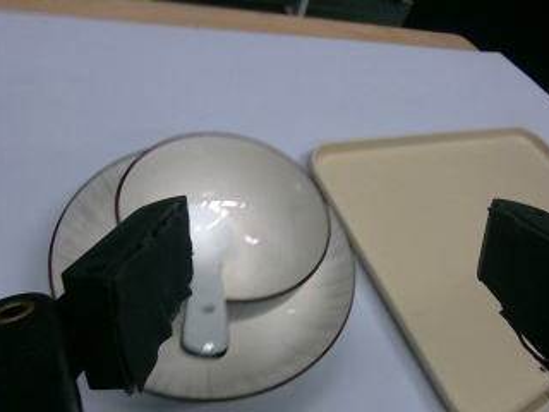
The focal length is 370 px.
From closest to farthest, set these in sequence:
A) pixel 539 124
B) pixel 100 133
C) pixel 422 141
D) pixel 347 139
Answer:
pixel 100 133, pixel 347 139, pixel 422 141, pixel 539 124

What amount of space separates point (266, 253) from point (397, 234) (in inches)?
5.12

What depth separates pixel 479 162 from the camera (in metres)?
0.430

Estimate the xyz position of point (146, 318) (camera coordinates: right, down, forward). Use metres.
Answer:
(-0.025, 0.023, 0.077)

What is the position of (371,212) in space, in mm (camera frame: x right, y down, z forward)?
(87, 5, 328)

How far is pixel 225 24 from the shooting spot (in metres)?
0.501

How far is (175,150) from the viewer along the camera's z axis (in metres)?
0.227

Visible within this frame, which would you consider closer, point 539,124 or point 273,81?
point 273,81

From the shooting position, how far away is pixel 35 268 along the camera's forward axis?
0.228 meters

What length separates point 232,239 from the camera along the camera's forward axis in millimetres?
259

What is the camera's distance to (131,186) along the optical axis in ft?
0.663

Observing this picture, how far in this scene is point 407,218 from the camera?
1.099 ft

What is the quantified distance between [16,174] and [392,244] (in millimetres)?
283

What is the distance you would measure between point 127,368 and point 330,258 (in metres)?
0.203

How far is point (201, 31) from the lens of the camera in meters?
0.448

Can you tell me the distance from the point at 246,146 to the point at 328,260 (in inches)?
3.79

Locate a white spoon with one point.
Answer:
(206, 302)

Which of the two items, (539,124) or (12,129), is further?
(539,124)
